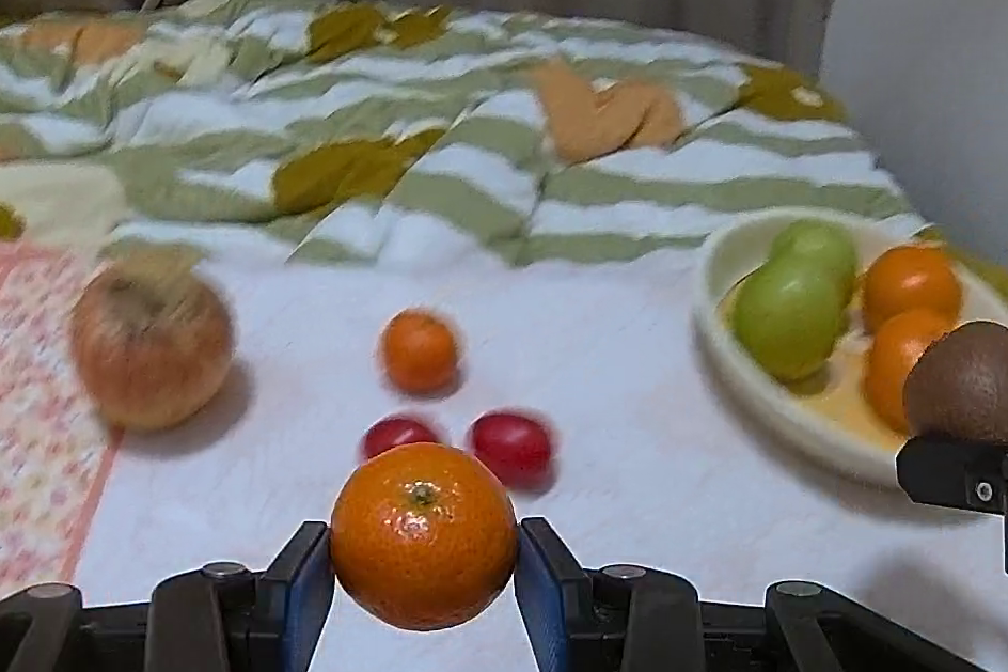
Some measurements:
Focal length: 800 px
### Would nudging the camera leftward bring the apple closer to the middle of the view? Answer in JSON.
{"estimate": "yes"}

### With a horizontal ruler's zero at the left edge of the photo, which has the larger reading, the smaller mandarin seen at (419,349) or the kiwi? Answer in JSON.
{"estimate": "the kiwi"}

### If an outpainting tool extended the scene outward past the smaller mandarin seen at (419,349), away from the apple, which border would grow, right or left? Answer in JSON.
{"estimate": "right"}

### Would a small pan to the right move the kiwi closer to the edge of the picture? Answer in JSON.
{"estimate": "no"}

### Of the smaller mandarin seen at (419,349) and the kiwi, is the smaller mandarin seen at (419,349) the one that isn't nearer the camera? Answer in JSON.
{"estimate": "yes"}

